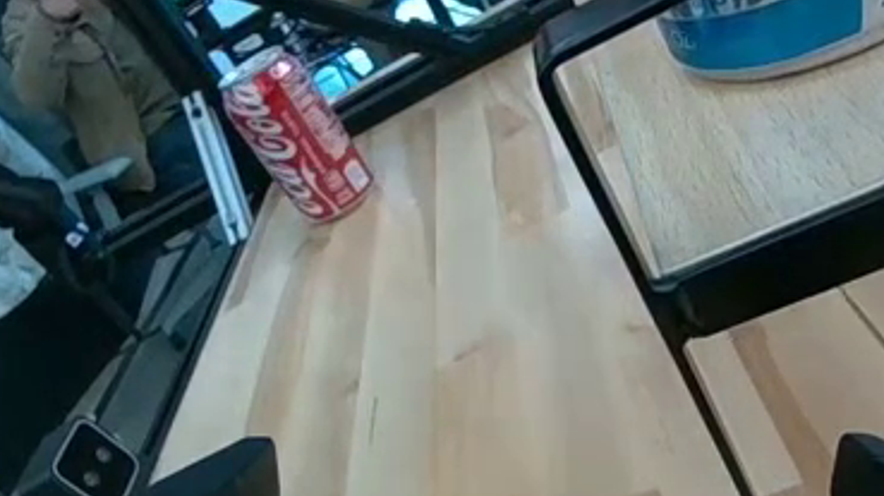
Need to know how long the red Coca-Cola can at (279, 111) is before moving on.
12.5 cm.
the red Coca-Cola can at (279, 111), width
6.4 cm.
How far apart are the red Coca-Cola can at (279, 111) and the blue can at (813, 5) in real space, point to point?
49.6 cm.
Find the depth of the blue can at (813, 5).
11.9 cm.
